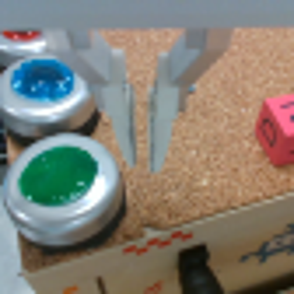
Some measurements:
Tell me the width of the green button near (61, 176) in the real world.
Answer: 3.9 cm.
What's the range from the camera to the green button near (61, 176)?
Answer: 20.5 cm.
